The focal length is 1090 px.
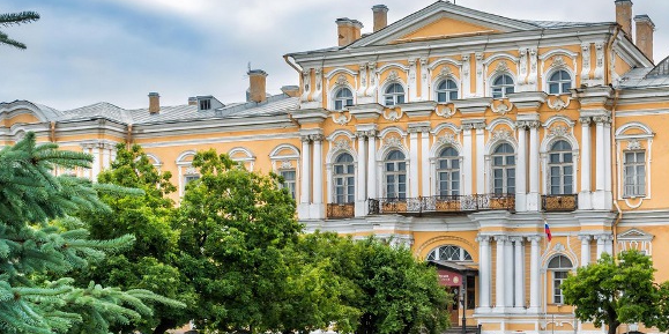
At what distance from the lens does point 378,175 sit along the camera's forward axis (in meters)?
43.1

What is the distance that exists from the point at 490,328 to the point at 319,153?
1040 cm

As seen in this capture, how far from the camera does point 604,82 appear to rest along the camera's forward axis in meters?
39.7

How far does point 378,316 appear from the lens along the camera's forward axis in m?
27.6

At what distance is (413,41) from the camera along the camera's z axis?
1684 inches

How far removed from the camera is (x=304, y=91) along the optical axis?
45.6 meters

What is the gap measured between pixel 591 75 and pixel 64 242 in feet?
121

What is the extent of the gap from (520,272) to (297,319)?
57.4ft

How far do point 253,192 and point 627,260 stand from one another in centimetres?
1422

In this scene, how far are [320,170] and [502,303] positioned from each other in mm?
9651

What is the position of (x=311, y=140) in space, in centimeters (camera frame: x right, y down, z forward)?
(-91, -109, 4478)

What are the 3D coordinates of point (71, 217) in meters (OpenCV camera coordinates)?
(-1.16, 0.23, 5.01)

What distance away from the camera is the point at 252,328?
77.1 ft

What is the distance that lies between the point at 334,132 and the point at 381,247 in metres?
16.7

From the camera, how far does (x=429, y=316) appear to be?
27736mm

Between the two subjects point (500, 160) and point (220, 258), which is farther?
point (500, 160)

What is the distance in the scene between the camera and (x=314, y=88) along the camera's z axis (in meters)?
45.3

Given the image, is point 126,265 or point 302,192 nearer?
point 126,265

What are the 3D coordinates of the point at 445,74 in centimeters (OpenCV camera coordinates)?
(436, -365, 4261)

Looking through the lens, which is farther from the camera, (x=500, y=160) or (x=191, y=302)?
(x=500, y=160)

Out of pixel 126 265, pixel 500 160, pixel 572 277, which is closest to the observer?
pixel 126 265

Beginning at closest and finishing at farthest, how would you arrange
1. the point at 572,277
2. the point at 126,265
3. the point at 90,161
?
the point at 90,161, the point at 126,265, the point at 572,277

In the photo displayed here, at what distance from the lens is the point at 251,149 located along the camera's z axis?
47.0m
